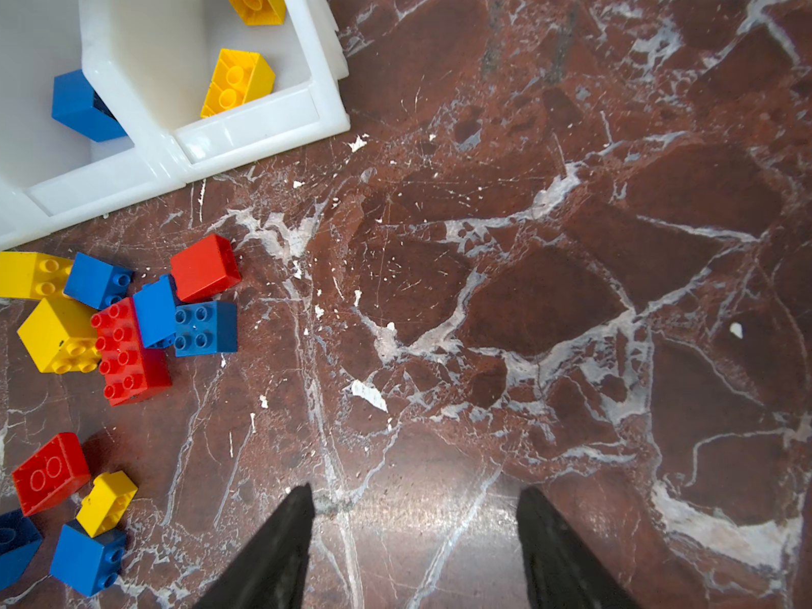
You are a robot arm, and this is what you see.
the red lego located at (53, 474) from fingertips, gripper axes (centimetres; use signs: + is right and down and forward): (-24, 11, 10)
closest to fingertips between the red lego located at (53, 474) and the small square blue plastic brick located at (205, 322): small square blue plastic brick
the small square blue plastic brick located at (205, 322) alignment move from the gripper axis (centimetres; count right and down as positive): (-13, 2)
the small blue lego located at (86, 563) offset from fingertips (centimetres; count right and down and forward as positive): (-21, 16, 7)
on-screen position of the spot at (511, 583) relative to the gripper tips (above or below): below
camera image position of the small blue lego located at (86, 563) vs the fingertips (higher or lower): lower
